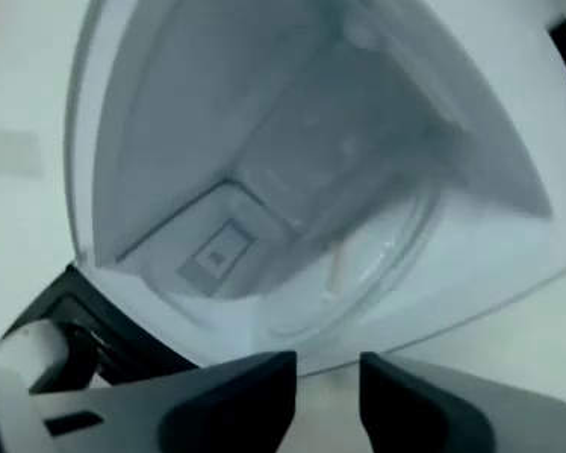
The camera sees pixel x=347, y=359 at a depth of 5.3 inches.
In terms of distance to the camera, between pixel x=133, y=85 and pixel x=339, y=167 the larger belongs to pixel x=339, y=167.
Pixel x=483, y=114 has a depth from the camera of 2.2 inches.
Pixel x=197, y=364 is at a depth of 8.5 inches.
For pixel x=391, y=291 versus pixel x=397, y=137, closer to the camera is pixel x=391, y=291.
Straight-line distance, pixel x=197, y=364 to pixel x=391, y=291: 8.3 inches.
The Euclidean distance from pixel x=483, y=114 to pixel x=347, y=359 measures 6.1 inches.
